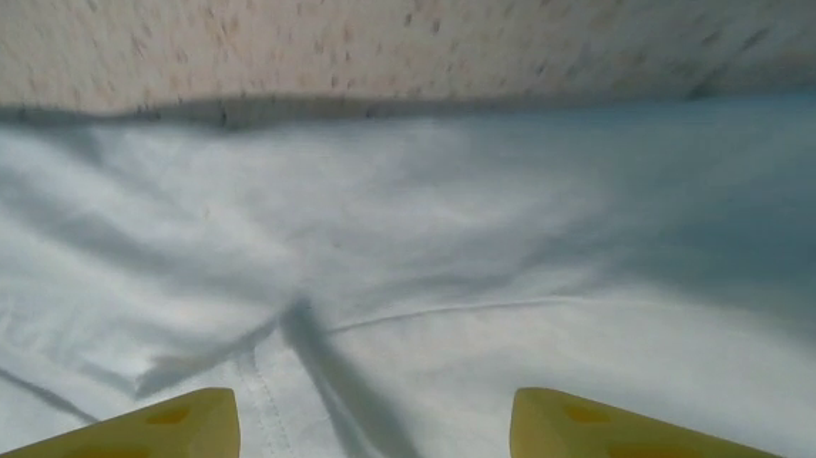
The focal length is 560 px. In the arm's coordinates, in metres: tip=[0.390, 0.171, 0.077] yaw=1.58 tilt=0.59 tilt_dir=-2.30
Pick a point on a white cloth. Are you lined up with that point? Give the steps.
White cloth: at (373, 279)
Spot straight below the gripper: (481, 317)
Error right in the image ≈ -0.033 m
Error up in the image ≈ 0.007 m
Image right, in the arm's axes = (cos(yaw), sin(yaw)) = (cos(1.58), sin(1.58)) = (-0.009, 1.000)
Image up, in the arm's axes = (-sin(yaw), cos(yaw)) = (-1.000, -0.009)
Move = error right × image right + error up × image up = -0.033 × (-0.009, 1.000) + 0.007 × (-1.000, -0.009) = (-0.007, -0.033) m
Goal = tip + move = (0.390, 0.171) + (-0.007, -0.033) = (0.383, 0.138) m
Distance to move = √((-0.007)² + (-0.033)²) = 0.034 m
Lined up (within 0.02 m)? 0.034 ≥ 0.02, so no
